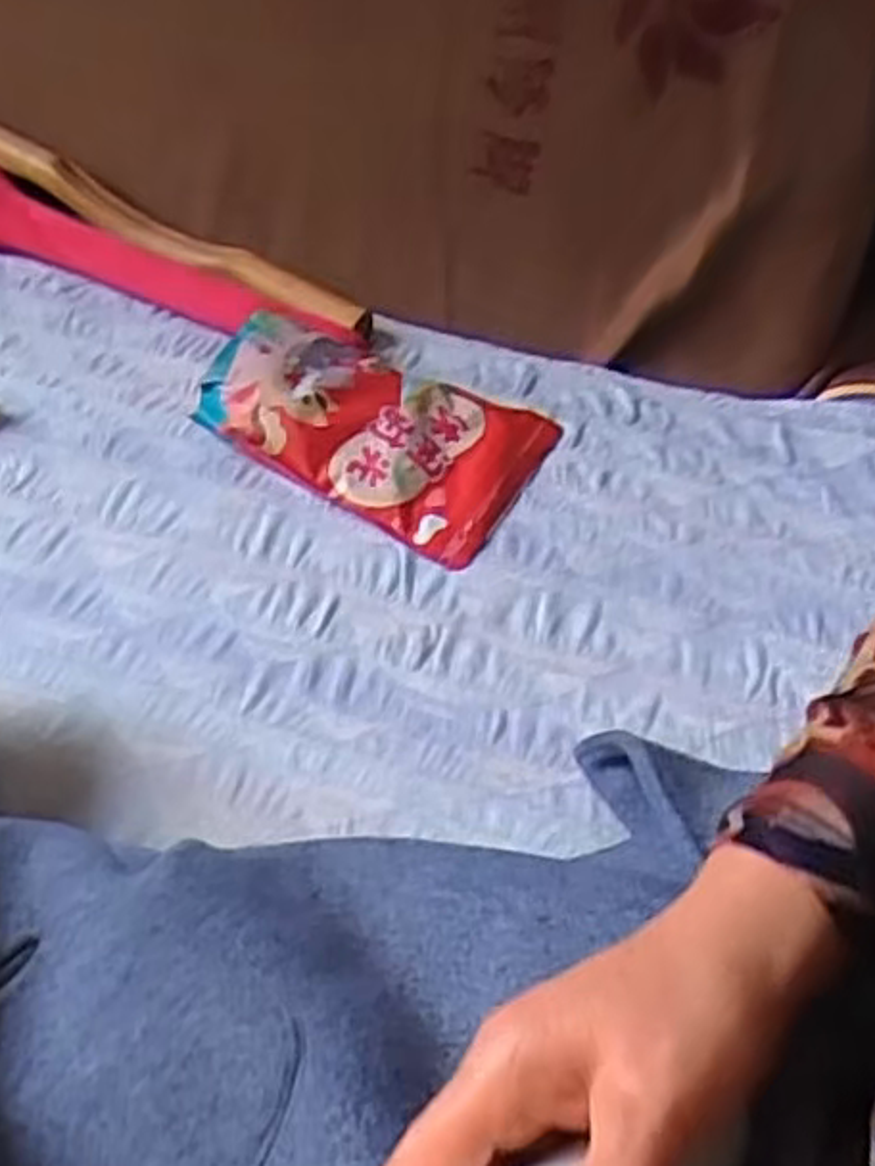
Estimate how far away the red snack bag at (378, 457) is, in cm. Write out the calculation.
Opposite edges: (230, 338), (514, 504)
Physical span: about 21.1 cm
Span in the image = sqrt((514 - 230)^2 + (504 - 338)^2) = 329 px
Focal length: about 1160 px
Distance from the camera = focal length * physical span / span in the image = 1160 * 21.1 / 329 = 74.4 cm
